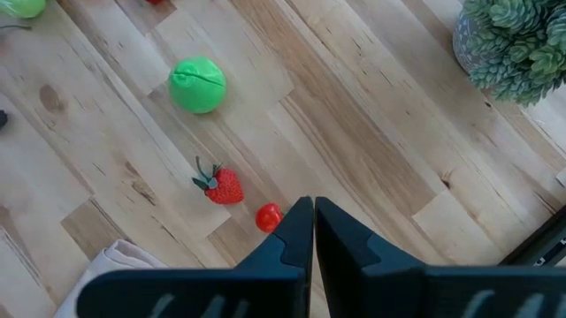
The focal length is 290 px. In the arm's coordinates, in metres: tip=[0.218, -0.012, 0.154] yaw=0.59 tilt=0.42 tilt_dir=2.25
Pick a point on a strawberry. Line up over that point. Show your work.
Strawberry: pixel (218, 185)
Where the gripper would land: (305, 189)
Offset right in the image: about -0.077 m
Offset up in the image: about 0.005 m
Image right, in the arm's axes = (cos(yaw), sin(yaw)) = (cos(0.59), sin(0.59)) = (0.831, 0.556)
Image up, in the arm's axes = (-sin(yaw), cos(yaw)) = (-0.556, 0.831)
Move = offset right * image right + offset up * image up = -0.077 * (0.831, 0.556) + 0.005 * (-0.556, 0.831) = (-0.067, -0.039) m
Goal = tip + move = (0.218, -0.012) + (-0.067, -0.039) = (0.151, -0.051) m
Distance to move = sqrt((-0.067)^2 + (-0.039)^2) = 0.078 m
Lined up before the move (within 0.02 m)? 0.078 >= 0.02, so no
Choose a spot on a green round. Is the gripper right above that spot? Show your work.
Green round: pixel (197, 79)
Where the gripper would land: (305, 189)
Offset right in the image: about -0.087 m
Offset up in the image: about 0.089 m
Image right, in the arm's axes = (cos(yaw), sin(yaw)) = (cos(0.59), sin(0.59)) = (0.831, 0.556)
Image up, in the arm's axes = (-sin(yaw), cos(yaw)) = (-0.556, 0.831)
Move = offset right * image right + offset up * image up = -0.087 * (0.831, 0.556) + 0.089 * (-0.556, 0.831) = (-0.122, 0.026) m
Goal = tip + move = (0.218, -0.012) + (-0.122, 0.026) = (0.096, 0.014) m
Distance to move = sqrt((-0.122)^2 + 0.026^2) = 0.125 m
Lined up (within 0.02 m)? 0.125 >= 0.02, so no
